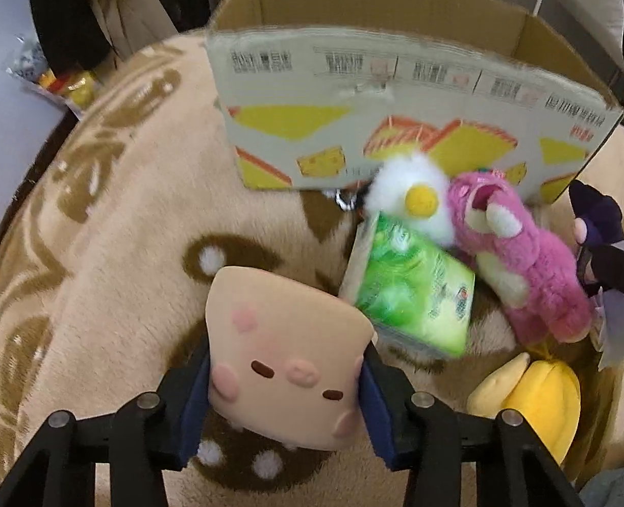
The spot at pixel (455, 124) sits 146 mm from the camera.
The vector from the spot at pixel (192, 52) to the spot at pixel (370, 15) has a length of 235 mm.
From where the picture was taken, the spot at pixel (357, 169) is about 187 mm away.
